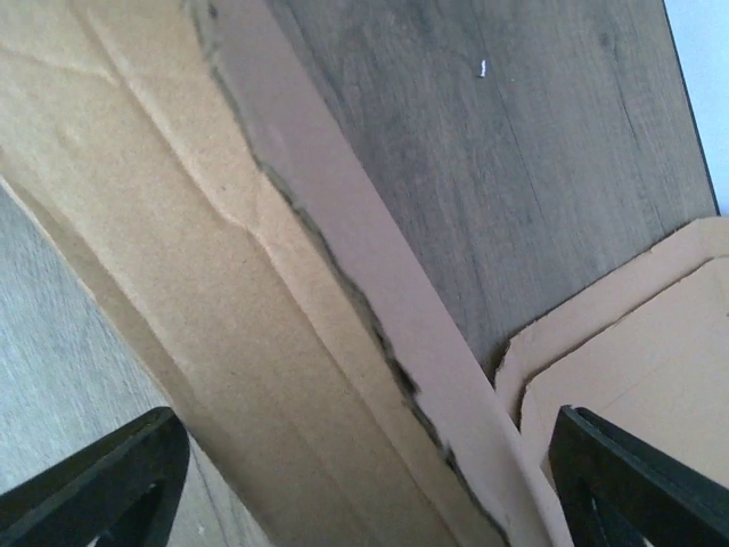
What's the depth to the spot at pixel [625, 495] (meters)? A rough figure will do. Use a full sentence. The estimated depth of the spot at pixel [625, 495] from the camera is 0.07 meters.
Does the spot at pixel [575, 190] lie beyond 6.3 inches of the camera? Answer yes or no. yes
